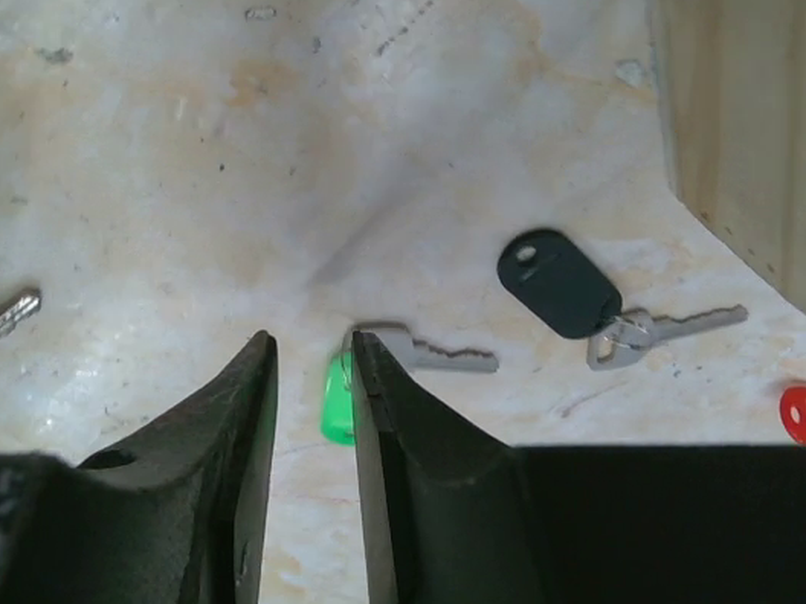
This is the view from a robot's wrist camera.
Sweeping sideways from the photo's centre, which direction gets you to the black-tagged key at [544, 270] before you hit the edge, left or right?
Options: right | left
right
Would a small rightward shift of the gripper, as seen by the wrist camera, take it away from or toward the black-tagged key at [544, 270]?
Options: away from | toward
toward
